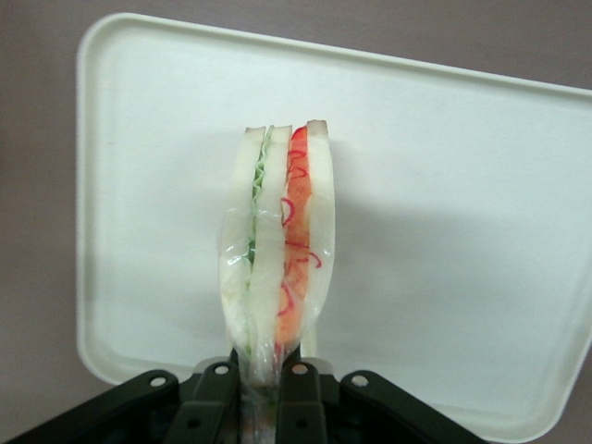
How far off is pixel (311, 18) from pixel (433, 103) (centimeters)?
9.4 cm or so.

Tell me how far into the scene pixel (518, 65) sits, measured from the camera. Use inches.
Looks like 8.9 in.

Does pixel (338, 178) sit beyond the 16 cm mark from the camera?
Yes

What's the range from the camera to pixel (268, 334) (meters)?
Its depth is about 0.128 m.

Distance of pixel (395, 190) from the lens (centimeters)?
Approximately 24.7 cm.

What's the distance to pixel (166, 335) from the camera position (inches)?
About 11.1 in.

